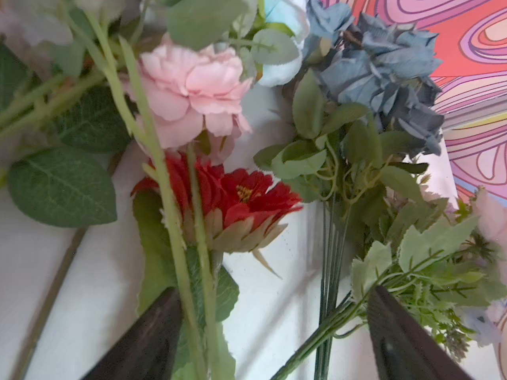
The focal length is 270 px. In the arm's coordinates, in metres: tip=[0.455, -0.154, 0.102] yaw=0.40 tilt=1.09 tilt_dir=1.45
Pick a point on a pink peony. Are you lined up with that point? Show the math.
Pink peony: pixel (194, 87)
Spot straight below the gripper: (165, 294)
Offset right in the image ≈ -0.032 m (measured parallel to the ground, though from here the point appears right of the landing spot)
Offset up in the image ≈ 0.078 m
Image right, in the arm's axes = (cos(yaw), sin(yaw)) = (cos(0.40), sin(0.40)) = (0.921, 0.389)
Image up, in the arm's axes = (-sin(yaw), cos(yaw)) = (-0.389, 0.921)
Move = offset right * image right + offset up * image up = -0.032 * (0.921, 0.389) + 0.078 * (-0.389, 0.921) = (-0.060, 0.059) m
Goal = tip + move = (0.455, -0.154) + (-0.060, 0.059) = (0.395, -0.095) m
Distance to move = sqrt((-0.060)^2 + 0.059^2) = 0.084 m
Lined up (within 0.02 m)? 0.084 >= 0.02, so no
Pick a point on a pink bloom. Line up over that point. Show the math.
Pink bloom: pixel (506, 227)
Spot straight below the gripper: (165, 294)
Offset right in the image ≈ 0.187 m
Offset up in the image ≈ 0.038 m
Image right, in the arm's axes = (cos(yaw), sin(yaw)) = (cos(0.40), sin(0.40)) = (0.921, 0.389)
Image up, in the arm's axes = (-sin(yaw), cos(yaw)) = (-0.389, 0.921)
Move = offset right * image right + offset up * image up = 0.187 * (0.921, 0.389) + 0.038 * (-0.389, 0.921) = (0.157, 0.108) m
Goal = tip + move = (0.455, -0.154) + (0.157, 0.108) = (0.612, -0.046) m
Distance to move = sqrt(0.157^2 + 0.108^2) = 0.191 m
Lined up before moving (within 0.02 m)? 0.191 >= 0.02, so no
